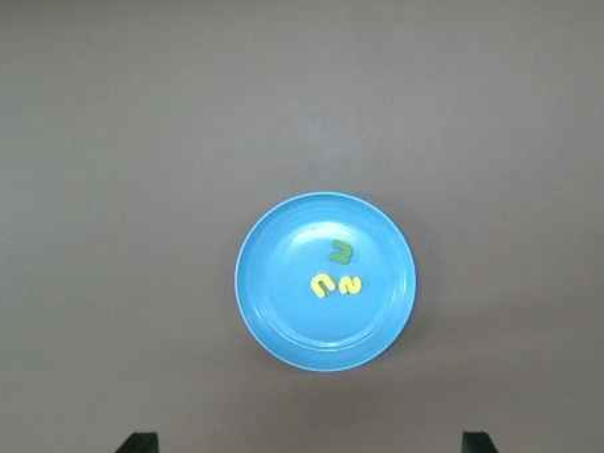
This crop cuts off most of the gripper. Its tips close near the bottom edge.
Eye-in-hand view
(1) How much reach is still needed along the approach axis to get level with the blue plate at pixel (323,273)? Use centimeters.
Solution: 41.7 centimeters
